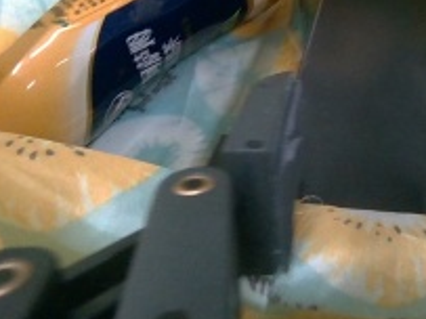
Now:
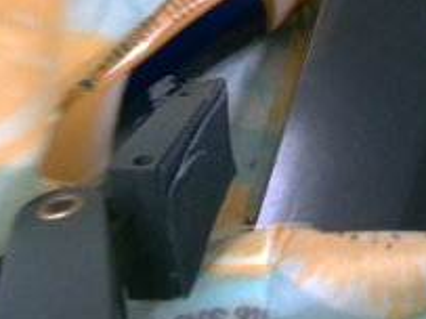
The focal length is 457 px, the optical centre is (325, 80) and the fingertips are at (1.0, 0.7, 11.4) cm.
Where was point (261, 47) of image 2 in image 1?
[253, 41]
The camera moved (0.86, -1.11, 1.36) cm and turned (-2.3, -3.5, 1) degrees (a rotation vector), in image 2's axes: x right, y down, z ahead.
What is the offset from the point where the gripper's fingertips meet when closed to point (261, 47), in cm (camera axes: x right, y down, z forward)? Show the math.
Same point in image 1: (253, 41)
Lens distortion: small
Corrected for the turn = (253, 41) rotated by (2.3, 3.5, -1) degrees = (280, 24)
Shift in y = 24 - 47 = -23 px
Pixels from centre = 24 - 80 = -56 px
Depth = (focal length × move down - pixels from centre × move ahead) / shift = (457 × (-1.11) - (-56) × 1.36) / (-23) = (-507.27 - (-76.16)) / (-23) = -431.11 / (-23) = 18.7 cm
Right of the camera = (x - centre x) × depth / focal length = (261 - 325) × 18.7 / 457 = -2.6 cm
Down from the camera = (y - centre y) × depth / focal length = (47 - 80) × 18.7 / 457 = -1.4 cm
Offset = (right, down, depth) - fingertips = (-2.6, -1.4, 18.7) - (1.0, 0.7, 11.4) = (-3.6, -2.1, 7.3) cm
If I closed now, would that point be between the fingertips? no
